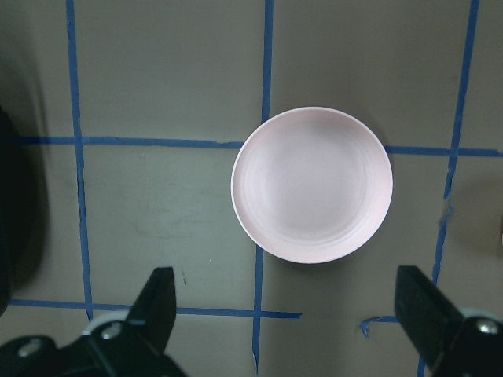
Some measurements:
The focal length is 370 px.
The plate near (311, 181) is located 323 millimeters from the end effector's fingertips.
